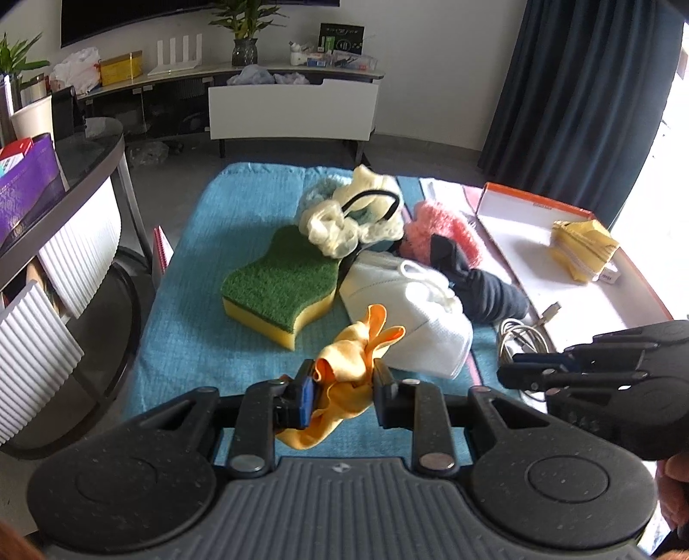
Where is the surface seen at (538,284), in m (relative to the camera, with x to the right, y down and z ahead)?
(0.224, -0.010, 0.324)

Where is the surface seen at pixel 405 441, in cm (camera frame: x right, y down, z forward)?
(4.1, 9.8, 19.5)

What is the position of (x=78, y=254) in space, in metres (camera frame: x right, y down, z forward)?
(-0.425, -0.063, 0.380)

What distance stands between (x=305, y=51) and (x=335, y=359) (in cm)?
132.4

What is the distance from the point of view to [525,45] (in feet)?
3.296

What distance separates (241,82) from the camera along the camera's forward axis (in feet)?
2.955

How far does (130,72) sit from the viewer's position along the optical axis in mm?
937

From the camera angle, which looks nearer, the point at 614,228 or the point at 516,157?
the point at 614,228

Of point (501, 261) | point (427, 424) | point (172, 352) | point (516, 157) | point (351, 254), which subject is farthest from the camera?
point (516, 157)

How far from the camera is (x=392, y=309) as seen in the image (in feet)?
0.712

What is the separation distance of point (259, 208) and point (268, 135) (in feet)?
2.875

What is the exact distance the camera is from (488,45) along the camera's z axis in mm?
1168

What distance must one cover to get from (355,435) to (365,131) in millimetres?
1159

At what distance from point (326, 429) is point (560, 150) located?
1.365 meters

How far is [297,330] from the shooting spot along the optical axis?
0.761 ft

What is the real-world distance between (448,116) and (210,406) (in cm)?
183.6

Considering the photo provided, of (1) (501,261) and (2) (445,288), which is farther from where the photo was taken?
(1) (501,261)

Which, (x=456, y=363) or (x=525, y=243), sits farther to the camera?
(x=525, y=243)

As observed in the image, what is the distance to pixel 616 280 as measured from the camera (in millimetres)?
340

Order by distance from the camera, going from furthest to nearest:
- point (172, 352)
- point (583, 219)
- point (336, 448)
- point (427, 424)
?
1. point (583, 219)
2. point (172, 352)
3. point (336, 448)
4. point (427, 424)

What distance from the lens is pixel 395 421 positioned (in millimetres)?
97

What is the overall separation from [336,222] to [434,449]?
193mm

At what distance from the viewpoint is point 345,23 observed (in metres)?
1.084
